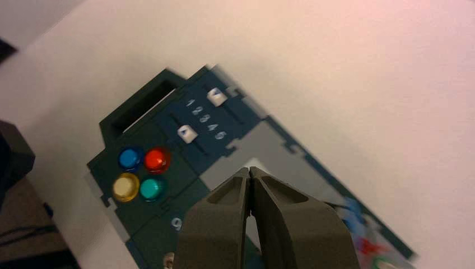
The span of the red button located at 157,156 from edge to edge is 1.1 inches.
